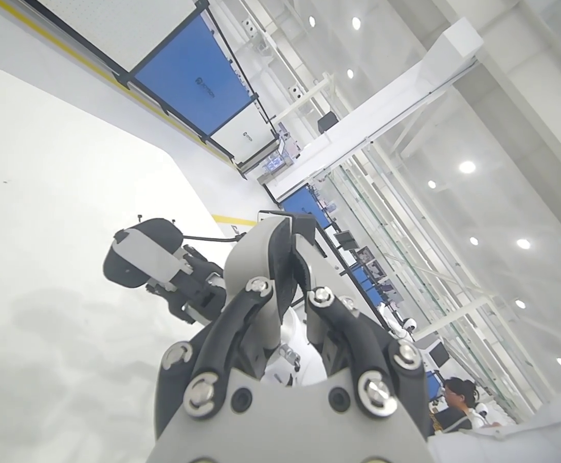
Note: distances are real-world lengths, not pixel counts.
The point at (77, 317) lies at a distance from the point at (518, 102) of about 3.2 meters.
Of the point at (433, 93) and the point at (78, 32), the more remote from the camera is the point at (433, 93).
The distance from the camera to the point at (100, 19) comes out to 1.5 meters.
